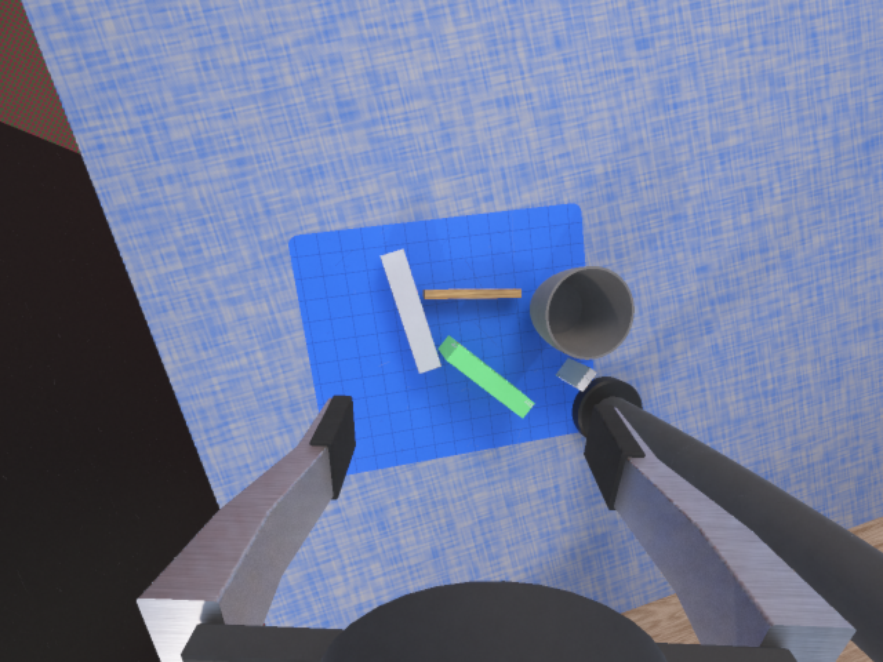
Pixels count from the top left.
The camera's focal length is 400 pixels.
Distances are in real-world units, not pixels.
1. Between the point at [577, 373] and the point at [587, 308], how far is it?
3 inches
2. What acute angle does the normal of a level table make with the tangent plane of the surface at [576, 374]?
1°
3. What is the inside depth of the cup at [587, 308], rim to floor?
3 inches
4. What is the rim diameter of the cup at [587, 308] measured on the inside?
4 inches
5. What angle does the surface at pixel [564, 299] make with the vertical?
90°
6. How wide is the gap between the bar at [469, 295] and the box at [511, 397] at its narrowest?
2 inches
